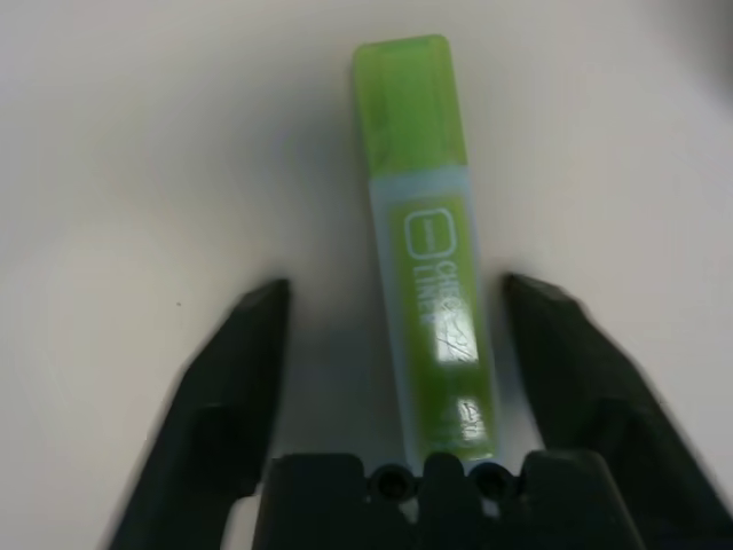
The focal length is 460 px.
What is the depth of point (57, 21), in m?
0.13
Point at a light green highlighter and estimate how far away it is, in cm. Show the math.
Position in the image: (406, 86)
Opposite edges: (379, 259), (473, 246)
Size in pixels = √((473 - 379)² + (259 - 246)²) = 95 px
True size ≈ 2.4 cm
Distance from the camera = focal length · true size / size in pixels = 460 · 2.4 / 95 = 11.6 cm
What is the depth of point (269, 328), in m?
0.10
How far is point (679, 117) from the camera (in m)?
0.12
